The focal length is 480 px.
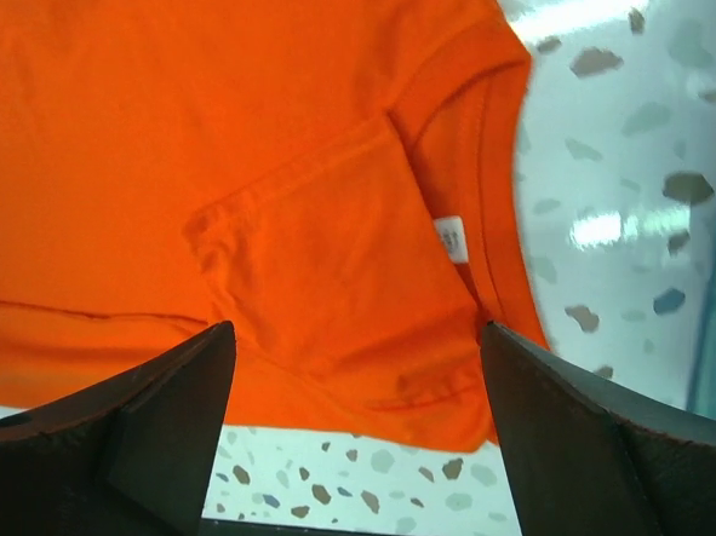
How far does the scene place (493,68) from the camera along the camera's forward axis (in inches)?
8.87

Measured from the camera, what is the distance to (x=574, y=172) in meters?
0.234

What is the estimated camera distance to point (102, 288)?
1.185 feet

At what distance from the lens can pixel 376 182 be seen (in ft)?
0.863

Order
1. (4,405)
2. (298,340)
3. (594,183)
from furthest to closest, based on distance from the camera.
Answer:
(4,405), (298,340), (594,183)

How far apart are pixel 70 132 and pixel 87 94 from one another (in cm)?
3.2

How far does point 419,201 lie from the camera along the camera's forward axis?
0.846 feet

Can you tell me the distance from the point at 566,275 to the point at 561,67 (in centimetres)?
10.3

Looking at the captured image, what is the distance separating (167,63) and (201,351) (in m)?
0.229

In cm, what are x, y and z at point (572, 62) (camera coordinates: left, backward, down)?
(-9.9, -21.9, -9.5)

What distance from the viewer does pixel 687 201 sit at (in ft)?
0.727

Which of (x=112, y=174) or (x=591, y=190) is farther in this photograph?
(x=112, y=174)

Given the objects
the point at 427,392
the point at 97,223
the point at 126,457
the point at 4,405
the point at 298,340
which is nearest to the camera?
the point at 126,457

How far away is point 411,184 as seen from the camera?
0.842 ft

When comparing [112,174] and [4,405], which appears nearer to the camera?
[112,174]

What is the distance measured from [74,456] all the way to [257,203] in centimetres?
23.6

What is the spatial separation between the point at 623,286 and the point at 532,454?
0.573 feet

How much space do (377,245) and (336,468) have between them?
7.11 inches

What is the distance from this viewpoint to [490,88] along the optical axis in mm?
229

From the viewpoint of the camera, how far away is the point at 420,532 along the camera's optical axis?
0.343 m

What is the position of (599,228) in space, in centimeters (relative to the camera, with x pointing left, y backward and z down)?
(-12.2, -23.8, -2.0)

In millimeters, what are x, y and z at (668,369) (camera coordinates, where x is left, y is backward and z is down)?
(-165, -249, 54)
